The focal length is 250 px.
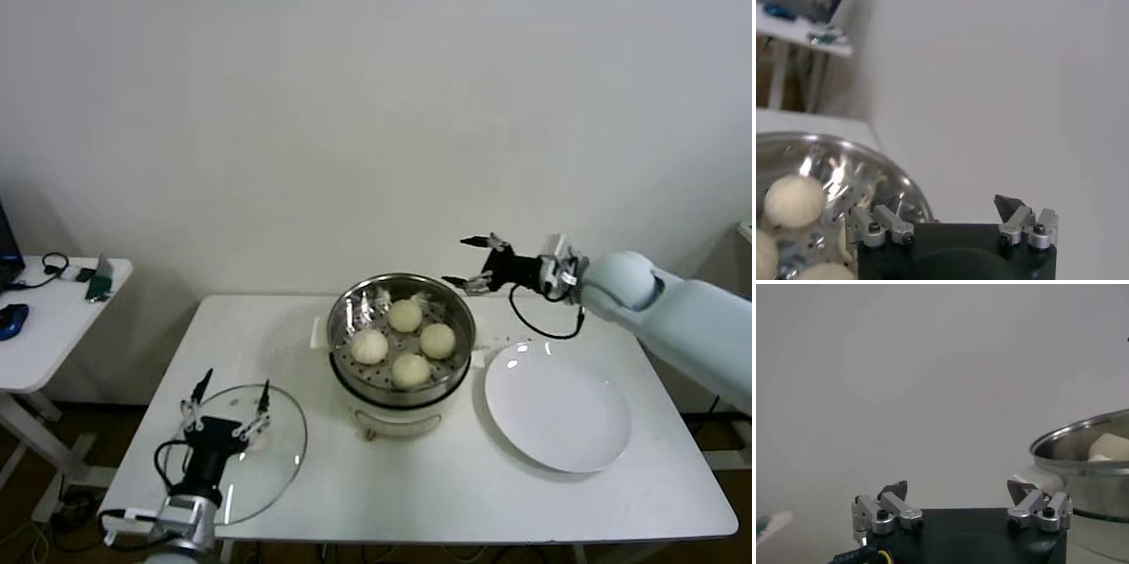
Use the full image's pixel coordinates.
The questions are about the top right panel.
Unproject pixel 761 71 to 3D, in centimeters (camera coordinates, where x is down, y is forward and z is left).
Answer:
(-51.1, 180.4, 134.7)

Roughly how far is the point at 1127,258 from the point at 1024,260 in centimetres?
24.8

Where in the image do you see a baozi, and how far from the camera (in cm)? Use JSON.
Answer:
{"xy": [793, 202], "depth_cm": 31.5}

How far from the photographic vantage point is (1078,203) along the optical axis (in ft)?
1.133

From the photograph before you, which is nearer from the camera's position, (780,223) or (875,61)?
(780,223)

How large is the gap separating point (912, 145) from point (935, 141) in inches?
4.00

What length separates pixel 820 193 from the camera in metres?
0.346

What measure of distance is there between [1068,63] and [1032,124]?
10.3 centimetres

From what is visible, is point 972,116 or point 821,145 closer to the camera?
point 821,145

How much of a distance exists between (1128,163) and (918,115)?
18.95 inches

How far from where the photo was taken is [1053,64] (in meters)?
0.385

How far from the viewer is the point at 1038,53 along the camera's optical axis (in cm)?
40.8

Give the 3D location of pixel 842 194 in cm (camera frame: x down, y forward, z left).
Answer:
(8.9, 40.3, 16.5)

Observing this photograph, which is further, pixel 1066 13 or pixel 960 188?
pixel 960 188

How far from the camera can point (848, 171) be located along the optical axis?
1.396 ft

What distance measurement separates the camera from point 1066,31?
37.4 cm

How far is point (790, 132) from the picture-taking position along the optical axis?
1.209 feet

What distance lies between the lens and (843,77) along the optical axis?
122.2 centimetres
